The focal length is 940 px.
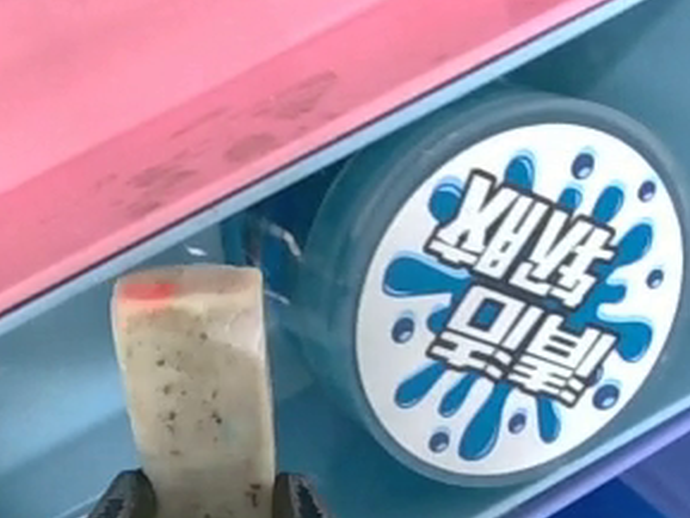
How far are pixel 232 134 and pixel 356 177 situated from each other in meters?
0.02

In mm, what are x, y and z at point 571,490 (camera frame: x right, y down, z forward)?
(40, 41, 165)

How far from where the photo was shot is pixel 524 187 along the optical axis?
0.14 meters

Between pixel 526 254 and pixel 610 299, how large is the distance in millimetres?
19

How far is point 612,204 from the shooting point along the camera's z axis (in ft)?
0.50

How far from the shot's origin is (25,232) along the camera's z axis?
14.8 cm

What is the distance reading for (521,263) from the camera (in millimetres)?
149

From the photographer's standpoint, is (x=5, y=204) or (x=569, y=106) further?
(x=5, y=204)

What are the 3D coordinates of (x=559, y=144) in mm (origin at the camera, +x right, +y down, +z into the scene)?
(31, -17, 145)

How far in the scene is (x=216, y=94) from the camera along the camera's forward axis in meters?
0.19

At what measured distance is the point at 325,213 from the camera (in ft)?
0.49

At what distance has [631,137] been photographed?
0.15 m

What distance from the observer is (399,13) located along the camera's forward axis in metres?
0.19

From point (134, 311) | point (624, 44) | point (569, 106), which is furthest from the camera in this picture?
point (624, 44)

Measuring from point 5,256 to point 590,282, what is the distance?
0.09 metres

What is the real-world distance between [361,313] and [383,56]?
1.77 inches

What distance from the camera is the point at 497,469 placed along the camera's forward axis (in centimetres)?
15.8

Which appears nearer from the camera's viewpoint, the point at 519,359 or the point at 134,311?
the point at 134,311

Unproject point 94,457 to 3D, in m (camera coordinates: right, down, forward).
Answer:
(-0.057, 0.045, 0.205)

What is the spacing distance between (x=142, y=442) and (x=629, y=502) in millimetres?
112

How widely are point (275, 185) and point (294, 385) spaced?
94mm

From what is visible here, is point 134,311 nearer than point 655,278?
Yes

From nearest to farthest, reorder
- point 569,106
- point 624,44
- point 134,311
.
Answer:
point 134,311, point 569,106, point 624,44
